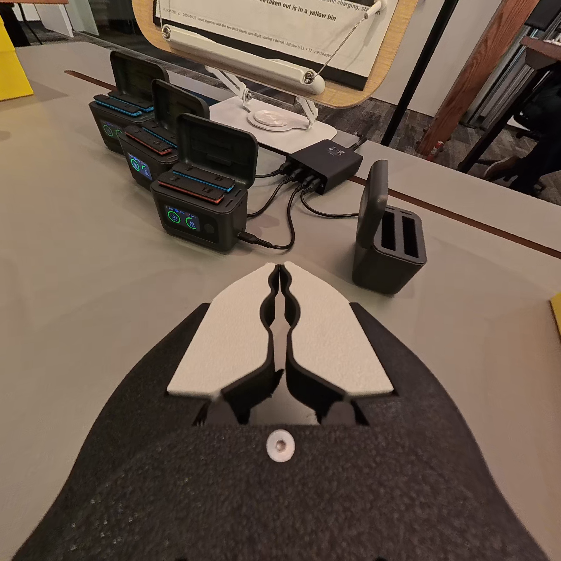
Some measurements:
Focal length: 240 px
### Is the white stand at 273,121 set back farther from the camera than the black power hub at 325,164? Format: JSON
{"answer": true}

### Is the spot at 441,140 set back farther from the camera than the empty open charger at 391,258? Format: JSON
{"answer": true}

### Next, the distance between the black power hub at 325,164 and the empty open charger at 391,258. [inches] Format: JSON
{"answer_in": 7.5}

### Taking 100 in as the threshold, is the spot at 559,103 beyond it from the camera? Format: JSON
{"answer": false}

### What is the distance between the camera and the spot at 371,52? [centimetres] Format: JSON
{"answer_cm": 25.0}

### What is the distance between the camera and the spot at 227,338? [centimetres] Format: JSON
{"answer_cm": 7.9}

